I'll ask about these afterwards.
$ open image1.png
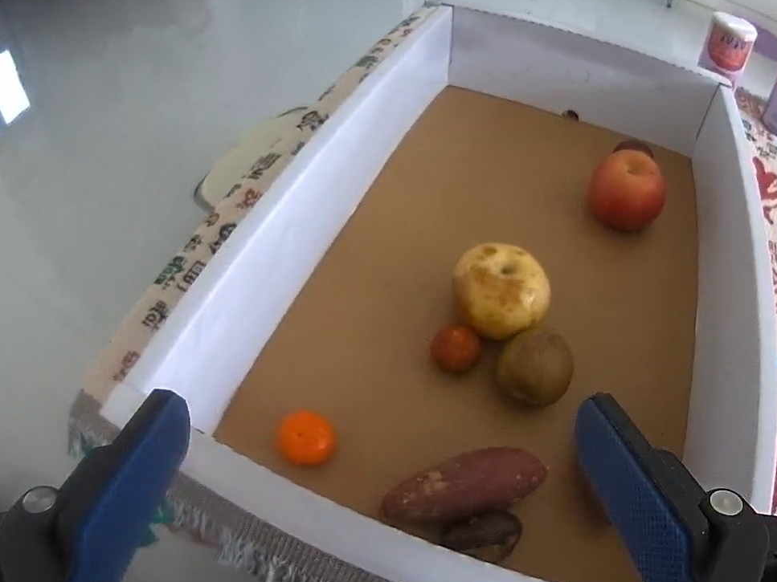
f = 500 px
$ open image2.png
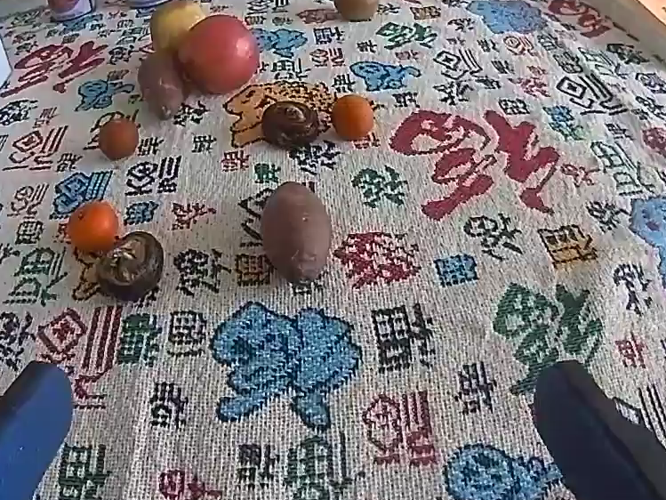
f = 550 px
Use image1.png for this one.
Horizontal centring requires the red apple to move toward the left.
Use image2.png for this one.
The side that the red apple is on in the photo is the left.
